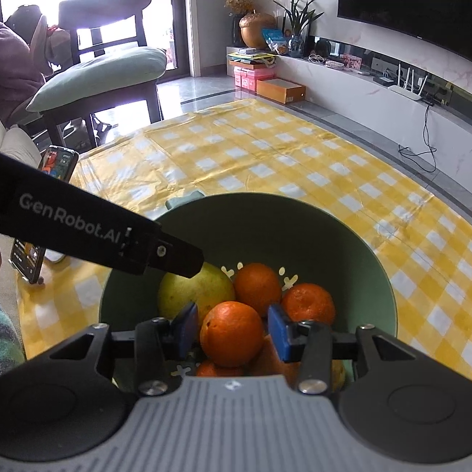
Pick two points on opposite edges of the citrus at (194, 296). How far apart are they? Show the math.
True span ≈ 5.9 cm
Edge pixels: (158, 307), (232, 286)
Apparent span = √((232 - 158)² + (307 - 286)²) = 77 px
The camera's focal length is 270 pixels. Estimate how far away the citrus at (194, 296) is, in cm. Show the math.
Distance from the camera = focal length × true span / apparent span = 270 × 5.9 / 77 = 20.7 cm
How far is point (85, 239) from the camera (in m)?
0.069
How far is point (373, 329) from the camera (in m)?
0.089
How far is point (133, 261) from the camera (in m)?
0.083
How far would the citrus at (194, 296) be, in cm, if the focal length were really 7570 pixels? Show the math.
Distance from the camera = focal length × true span / apparent span = 7570 × 5.9 / 77 = 580.0 cm
